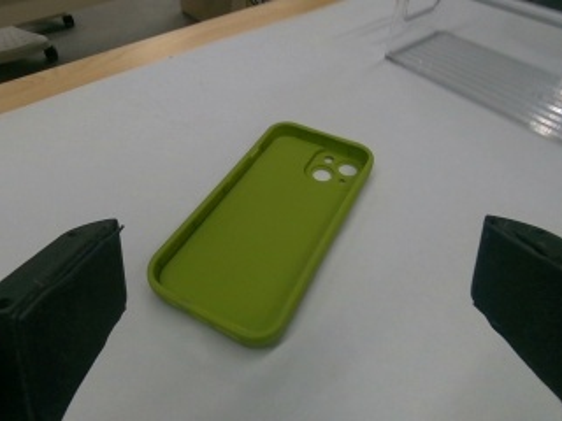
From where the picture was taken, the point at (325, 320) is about 18.6 cm away.
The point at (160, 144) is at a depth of 27.2 cm.
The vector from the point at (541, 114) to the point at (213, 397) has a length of 31.3 cm.
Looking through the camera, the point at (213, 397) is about 16.0 cm away.
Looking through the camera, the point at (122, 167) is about 25.5 cm away.
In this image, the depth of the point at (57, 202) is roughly 23.2 cm.
